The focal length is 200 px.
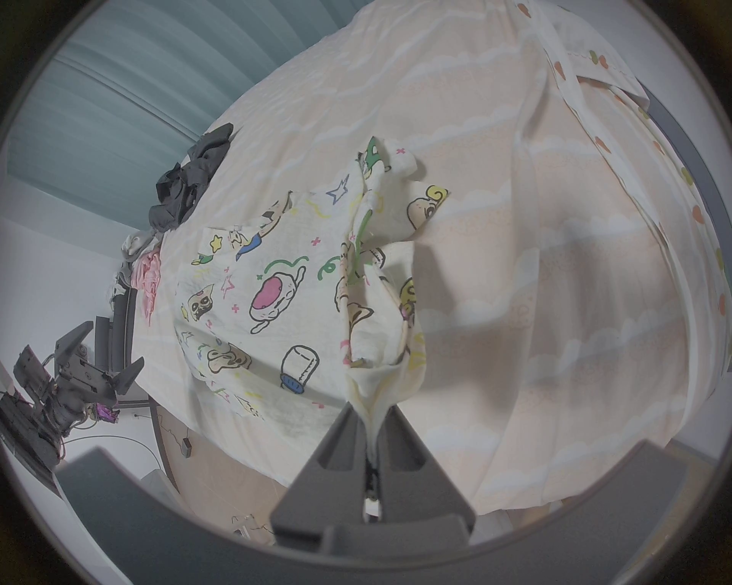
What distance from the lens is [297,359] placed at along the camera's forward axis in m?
0.114

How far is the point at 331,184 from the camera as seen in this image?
17.9 centimetres

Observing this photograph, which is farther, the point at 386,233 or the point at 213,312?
the point at 213,312

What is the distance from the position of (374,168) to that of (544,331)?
147 millimetres

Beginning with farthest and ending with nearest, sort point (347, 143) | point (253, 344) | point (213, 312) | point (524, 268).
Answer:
point (347, 143), point (213, 312), point (253, 344), point (524, 268)

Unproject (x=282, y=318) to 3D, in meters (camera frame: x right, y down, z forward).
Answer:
(-0.057, 0.017, 0.128)

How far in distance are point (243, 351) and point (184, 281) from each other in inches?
6.07

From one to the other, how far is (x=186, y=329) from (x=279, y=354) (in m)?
0.144

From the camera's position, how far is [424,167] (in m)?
0.140

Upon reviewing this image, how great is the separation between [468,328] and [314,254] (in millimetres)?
117

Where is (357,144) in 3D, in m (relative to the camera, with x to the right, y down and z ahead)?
(-0.008, -0.153, 0.175)

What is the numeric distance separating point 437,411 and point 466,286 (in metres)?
0.081

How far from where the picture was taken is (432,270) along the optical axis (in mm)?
128

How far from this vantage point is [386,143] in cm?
13.1

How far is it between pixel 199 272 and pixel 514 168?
1.063ft

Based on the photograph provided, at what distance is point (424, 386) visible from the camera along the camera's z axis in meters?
0.116

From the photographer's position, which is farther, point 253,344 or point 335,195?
point 335,195

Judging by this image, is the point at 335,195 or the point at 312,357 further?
the point at 335,195

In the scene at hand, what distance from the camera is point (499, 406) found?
9.4 centimetres

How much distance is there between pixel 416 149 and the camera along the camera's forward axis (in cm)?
14.4

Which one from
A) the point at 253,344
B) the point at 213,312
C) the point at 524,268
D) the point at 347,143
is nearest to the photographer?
the point at 524,268

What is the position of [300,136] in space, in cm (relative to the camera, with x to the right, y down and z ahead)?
(-9.2, -22.3, 22.8)

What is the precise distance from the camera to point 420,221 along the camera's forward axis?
0.133 meters
